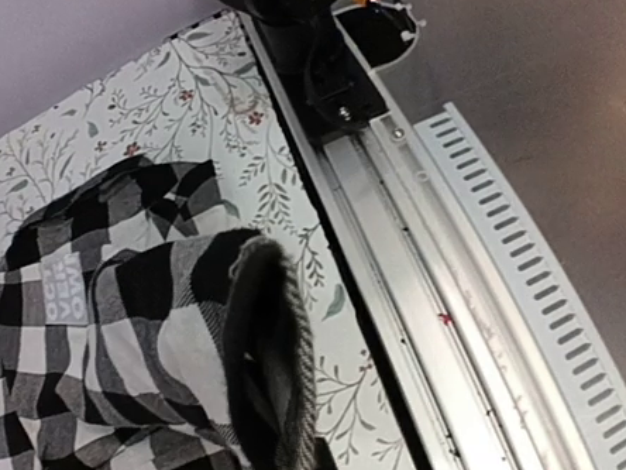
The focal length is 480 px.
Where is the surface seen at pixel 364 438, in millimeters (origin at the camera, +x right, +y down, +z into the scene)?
(32, 124, 275)

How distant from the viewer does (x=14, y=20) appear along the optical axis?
0.461 meters

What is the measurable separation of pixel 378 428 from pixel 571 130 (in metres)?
0.257

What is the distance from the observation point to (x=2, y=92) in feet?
1.731

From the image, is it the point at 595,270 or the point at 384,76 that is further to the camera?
the point at 384,76

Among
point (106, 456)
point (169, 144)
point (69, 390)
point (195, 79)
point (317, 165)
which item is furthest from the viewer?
point (195, 79)

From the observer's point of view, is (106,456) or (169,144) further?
(169,144)

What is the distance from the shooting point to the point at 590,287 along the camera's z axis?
0.903 ft

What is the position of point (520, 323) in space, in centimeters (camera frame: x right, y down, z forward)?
(13.0, 5.6, 27.9)

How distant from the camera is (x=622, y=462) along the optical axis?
8.80 inches

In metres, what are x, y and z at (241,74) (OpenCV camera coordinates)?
(-0.069, -0.156, 0.445)

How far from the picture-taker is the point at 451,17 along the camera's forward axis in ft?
1.341

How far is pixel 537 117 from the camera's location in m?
0.339

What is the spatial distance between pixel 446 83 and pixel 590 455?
297 mm

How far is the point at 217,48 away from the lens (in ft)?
1.556

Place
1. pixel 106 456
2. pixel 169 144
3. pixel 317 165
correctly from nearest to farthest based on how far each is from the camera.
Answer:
pixel 106 456 < pixel 317 165 < pixel 169 144

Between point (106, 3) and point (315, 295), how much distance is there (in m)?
0.440

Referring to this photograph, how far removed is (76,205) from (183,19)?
295 mm

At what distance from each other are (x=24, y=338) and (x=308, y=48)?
1.111 ft

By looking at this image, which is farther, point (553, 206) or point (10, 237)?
point (10, 237)

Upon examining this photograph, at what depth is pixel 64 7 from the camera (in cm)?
47.8

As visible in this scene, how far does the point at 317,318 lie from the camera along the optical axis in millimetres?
318

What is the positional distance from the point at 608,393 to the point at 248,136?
0.337 m
